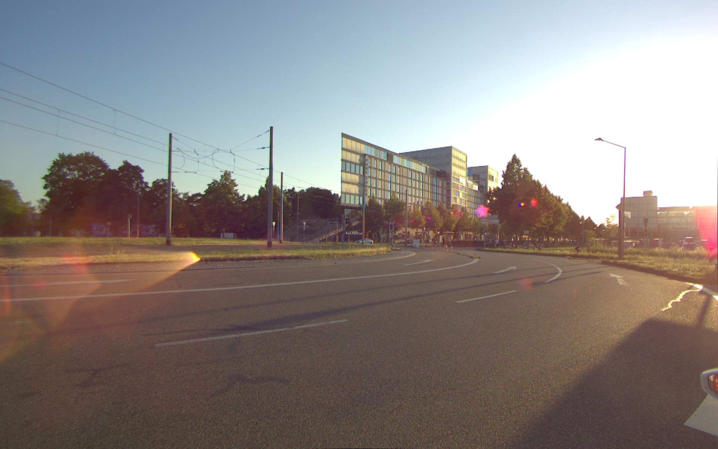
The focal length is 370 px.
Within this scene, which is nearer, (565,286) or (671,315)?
(671,315)

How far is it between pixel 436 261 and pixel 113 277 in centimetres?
1289

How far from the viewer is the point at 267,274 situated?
1122 centimetres

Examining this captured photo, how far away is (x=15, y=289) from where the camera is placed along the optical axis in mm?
7810

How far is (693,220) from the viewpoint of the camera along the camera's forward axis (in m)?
17.8

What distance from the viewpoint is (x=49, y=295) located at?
7.26m

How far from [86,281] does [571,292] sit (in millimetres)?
12253

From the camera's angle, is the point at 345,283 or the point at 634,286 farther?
the point at 634,286

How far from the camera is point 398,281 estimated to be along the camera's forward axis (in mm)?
10539

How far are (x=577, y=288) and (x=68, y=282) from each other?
13.2 meters

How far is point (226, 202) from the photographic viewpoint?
70221 mm

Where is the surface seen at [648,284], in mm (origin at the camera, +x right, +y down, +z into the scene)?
(9139, 1749, 11735)

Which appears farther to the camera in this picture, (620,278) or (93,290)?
(620,278)

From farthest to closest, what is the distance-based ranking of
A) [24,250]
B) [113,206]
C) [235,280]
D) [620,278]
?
[113,206], [24,250], [620,278], [235,280]

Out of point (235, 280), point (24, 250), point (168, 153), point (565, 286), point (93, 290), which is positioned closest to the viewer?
point (93, 290)

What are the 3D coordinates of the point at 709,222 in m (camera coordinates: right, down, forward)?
(16.38, -0.24, 17.34)

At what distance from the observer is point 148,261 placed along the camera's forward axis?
43.0 feet

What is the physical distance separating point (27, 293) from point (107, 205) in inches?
3222

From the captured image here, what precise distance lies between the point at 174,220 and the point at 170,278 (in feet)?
221

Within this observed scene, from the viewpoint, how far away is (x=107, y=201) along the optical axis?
74.7m

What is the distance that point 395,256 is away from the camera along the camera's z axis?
20059mm

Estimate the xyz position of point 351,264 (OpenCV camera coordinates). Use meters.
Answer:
(-0.42, 1.44, 14.95)

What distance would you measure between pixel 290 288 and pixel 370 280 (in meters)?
2.65
